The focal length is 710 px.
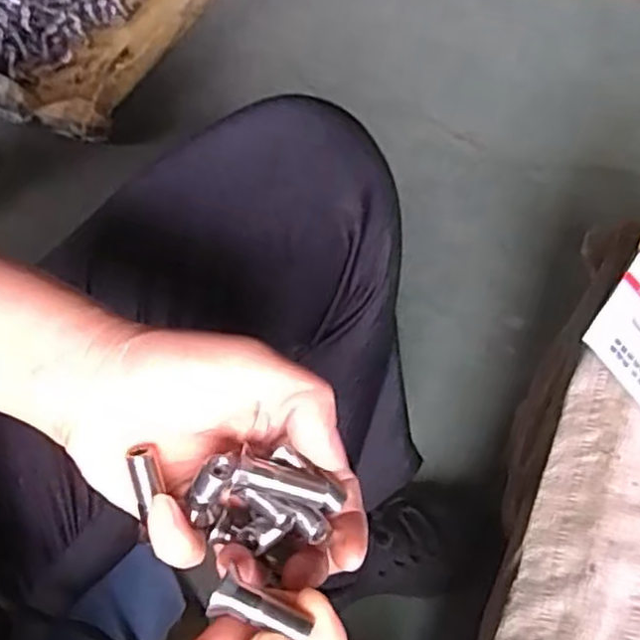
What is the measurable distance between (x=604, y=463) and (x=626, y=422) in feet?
0.103

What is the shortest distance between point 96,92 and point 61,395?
0.837 metres

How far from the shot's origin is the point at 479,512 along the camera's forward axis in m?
0.650

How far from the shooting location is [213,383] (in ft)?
0.813

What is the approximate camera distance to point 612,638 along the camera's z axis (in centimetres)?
35.2

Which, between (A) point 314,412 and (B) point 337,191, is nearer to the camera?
(A) point 314,412

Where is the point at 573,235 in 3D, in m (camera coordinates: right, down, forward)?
(0.301, -0.088, 0.905)

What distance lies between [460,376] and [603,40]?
59.1 centimetres

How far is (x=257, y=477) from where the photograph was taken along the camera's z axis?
25.0 cm

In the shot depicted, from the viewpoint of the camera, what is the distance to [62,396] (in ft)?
0.842

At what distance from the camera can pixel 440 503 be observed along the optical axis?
67.6 centimetres

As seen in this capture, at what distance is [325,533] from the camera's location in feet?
0.840

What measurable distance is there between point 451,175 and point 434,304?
7.71 inches

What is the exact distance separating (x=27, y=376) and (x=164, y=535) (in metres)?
0.077

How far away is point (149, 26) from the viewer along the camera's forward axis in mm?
1110

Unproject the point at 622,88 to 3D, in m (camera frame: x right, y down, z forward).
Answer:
(0.397, -0.285, 1.050)

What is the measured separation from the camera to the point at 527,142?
100.4 centimetres

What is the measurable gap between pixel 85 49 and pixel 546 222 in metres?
0.672

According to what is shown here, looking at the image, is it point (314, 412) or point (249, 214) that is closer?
point (314, 412)

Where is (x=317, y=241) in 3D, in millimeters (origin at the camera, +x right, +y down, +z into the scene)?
(-2, -36, 397)
